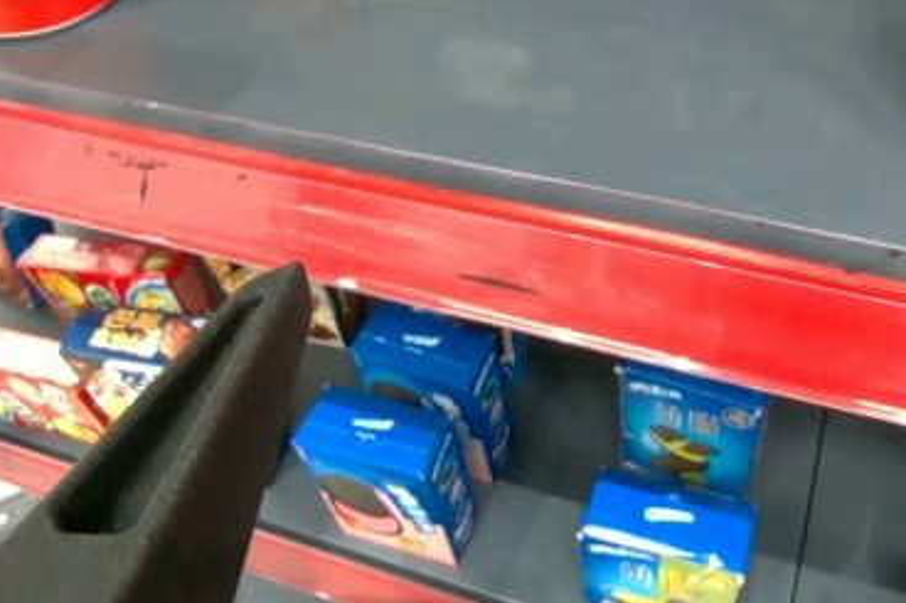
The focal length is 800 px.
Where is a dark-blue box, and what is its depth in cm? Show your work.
Pixel: (665, 535)
Endpoints: (582, 534), (743, 579)
Span in the image = √((743 − 582)² + (579 − 534)²) = 167 px
Actual span ≈ 10.1 cm
Depth = focal length × actual span / span in the image = 800 × 10.1 / 167 = 48.4 cm
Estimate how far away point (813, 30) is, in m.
0.306
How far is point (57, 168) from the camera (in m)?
0.309
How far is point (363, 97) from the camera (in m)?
0.295
